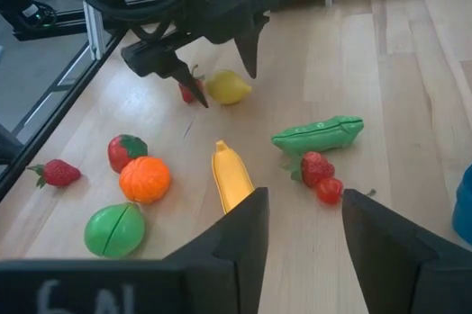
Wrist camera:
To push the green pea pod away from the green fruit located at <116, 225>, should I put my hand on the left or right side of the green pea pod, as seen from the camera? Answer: Left
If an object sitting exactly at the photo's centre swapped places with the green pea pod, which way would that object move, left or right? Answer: Right
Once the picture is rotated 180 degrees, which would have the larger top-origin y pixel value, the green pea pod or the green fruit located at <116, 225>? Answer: The green pea pod
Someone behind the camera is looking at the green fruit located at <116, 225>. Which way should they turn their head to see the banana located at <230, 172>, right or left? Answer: Right
